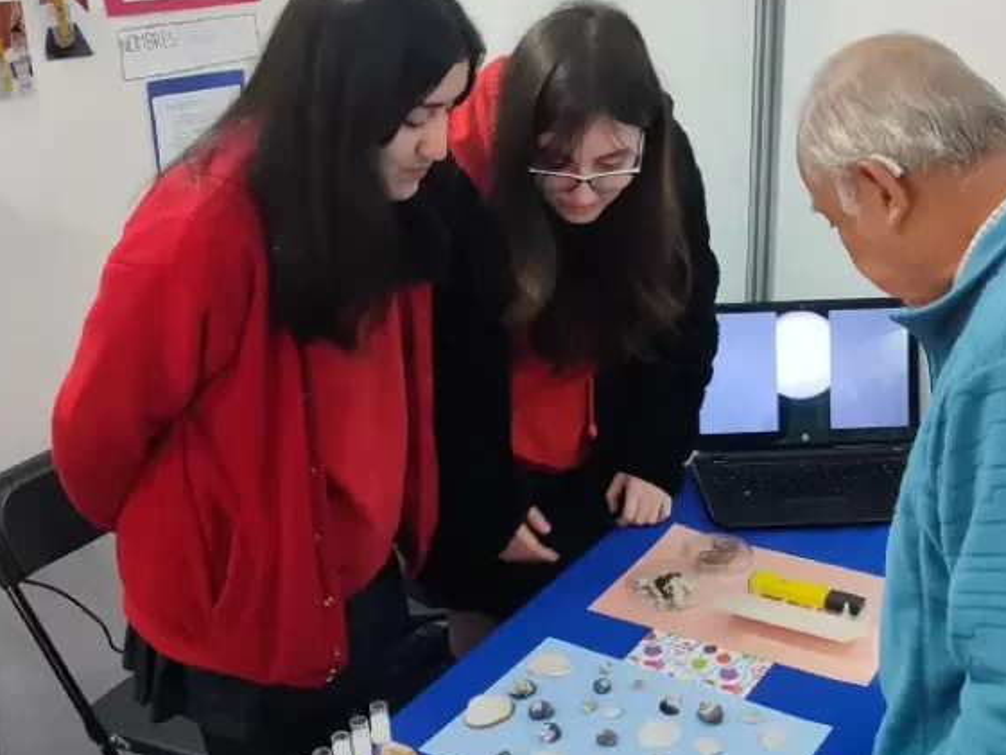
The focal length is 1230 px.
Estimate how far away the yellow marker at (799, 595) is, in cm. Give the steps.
Opposite edges: (747, 581), (864, 608)
Real size across the view: about 15.1 cm
Apparent size = sqrt((864 - 747)^2 + (608 - 581)^2) = 120 px
Distance from the camera = focal length * real size / apparent size = 1230 * 15.1 / 120 = 154.8 cm
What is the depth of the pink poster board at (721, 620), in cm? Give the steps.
Opposite edges: (600, 595), (878, 666)
Real size across the view: about 36.0 cm
Apparent size = sqrt((878 - 600)^2 + (666 - 595)^2) = 287 px
Distance from the camera = focal length * real size / apparent size = 1230 * 36.0 / 287 = 154.3 cm
